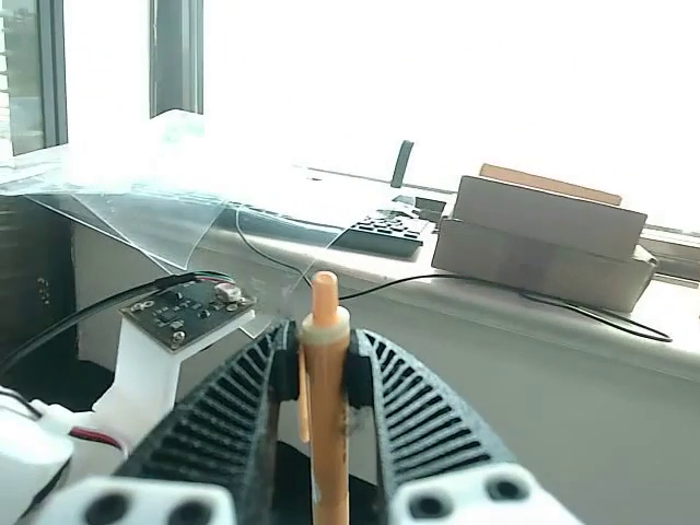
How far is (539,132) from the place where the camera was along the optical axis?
697mm

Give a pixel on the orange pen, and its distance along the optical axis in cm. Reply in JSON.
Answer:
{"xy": [325, 439], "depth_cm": 14.5}

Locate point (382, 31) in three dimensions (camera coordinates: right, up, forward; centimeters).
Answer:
(5.4, 32.5, 72.7)

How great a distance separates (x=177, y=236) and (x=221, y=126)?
13.83 inches

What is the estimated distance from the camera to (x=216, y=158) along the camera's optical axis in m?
0.743

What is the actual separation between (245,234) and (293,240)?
0.055m

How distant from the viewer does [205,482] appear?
82 mm

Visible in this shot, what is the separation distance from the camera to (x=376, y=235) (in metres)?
0.528

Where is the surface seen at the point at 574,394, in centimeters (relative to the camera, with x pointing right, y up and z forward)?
(20.8, -12.7, 45.3)

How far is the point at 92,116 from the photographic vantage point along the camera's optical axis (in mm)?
776

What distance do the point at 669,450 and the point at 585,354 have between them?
0.105 meters

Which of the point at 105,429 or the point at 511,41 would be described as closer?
the point at 105,429

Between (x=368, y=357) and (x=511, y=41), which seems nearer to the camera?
(x=368, y=357)

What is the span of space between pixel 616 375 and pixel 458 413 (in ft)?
1.329

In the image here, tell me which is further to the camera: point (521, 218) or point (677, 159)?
point (677, 159)

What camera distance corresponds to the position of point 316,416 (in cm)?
14.1

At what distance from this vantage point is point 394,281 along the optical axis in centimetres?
49.0

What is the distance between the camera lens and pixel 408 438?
0.093 meters
